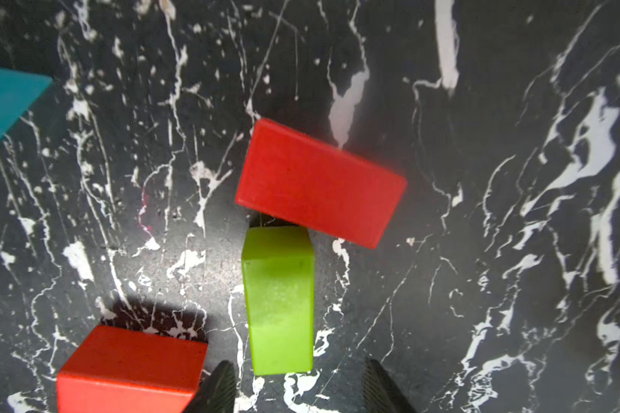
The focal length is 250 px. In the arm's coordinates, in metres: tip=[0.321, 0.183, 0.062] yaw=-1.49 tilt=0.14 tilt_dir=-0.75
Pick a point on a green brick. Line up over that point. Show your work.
Green brick: at (280, 302)
Where the gripper would land: (300, 332)
Offset right in the image ≈ -0.008 m
Offset up in the image ≈ 0.016 m
Image right, in the arm's axes = (cos(yaw), sin(yaw)) = (cos(-1.49), sin(-1.49)) = (0.081, -0.997)
Image up, in the arm's axes = (-sin(yaw), cos(yaw)) = (0.997, 0.081)
Move = offset right · image right + offset up · image up = -0.008 · (0.081, -0.997) + 0.016 · (0.997, 0.081) = (0.015, 0.009) m
Goal = tip + move = (0.321, 0.183) + (0.015, 0.009) = (0.336, 0.192) m
Distance to move = √(0.015² + 0.009²) = 0.017 m
Lined up already (within 0.02 m)? 0.017 < 0.02, so yes
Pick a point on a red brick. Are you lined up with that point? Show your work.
Red brick: at (319, 185)
Where the gripper would land: (300, 332)
Offset right in the image ≈ 0.007 m
Offset up in the image ≈ 0.063 m
Image right, in the arm's axes = (cos(yaw), sin(yaw)) = (cos(-1.49), sin(-1.49)) = (0.081, -0.997)
Image up, in the arm's axes = (-sin(yaw), cos(yaw)) = (0.997, 0.081)
Move = offset right · image right + offset up · image up = 0.007 · (0.081, -0.997) + 0.063 · (0.997, 0.081) = (0.063, -0.002) m
Goal = tip + move = (0.321, 0.183) + (0.063, -0.002) = (0.384, 0.181) m
Distance to move = √(0.063² + (-0.002)²) = 0.063 m
Lined up (within 0.02 m)? 0.063 ≥ 0.02, so no
